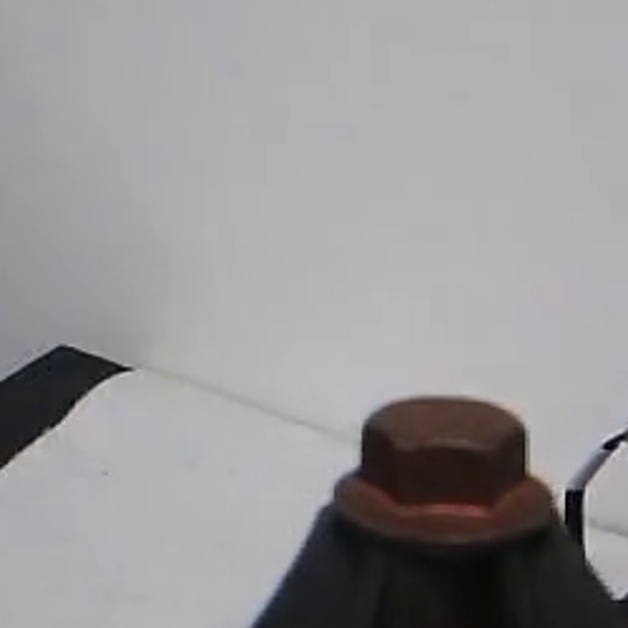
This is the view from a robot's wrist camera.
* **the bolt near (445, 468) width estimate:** 15 mm.
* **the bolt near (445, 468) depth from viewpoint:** 107 mm.
